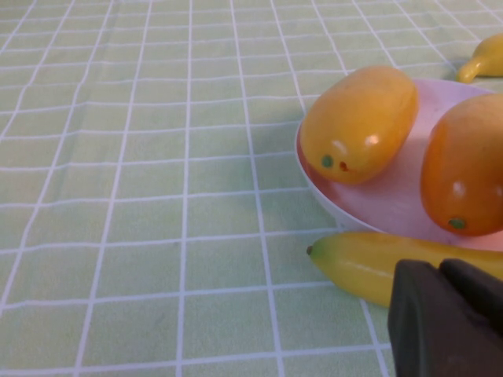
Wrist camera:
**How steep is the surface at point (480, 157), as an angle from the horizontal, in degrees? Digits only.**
28

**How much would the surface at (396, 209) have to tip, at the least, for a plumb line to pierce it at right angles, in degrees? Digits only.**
1

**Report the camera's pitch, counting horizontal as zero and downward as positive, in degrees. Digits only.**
41

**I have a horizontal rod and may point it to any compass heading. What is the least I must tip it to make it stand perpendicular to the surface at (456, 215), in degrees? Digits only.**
4

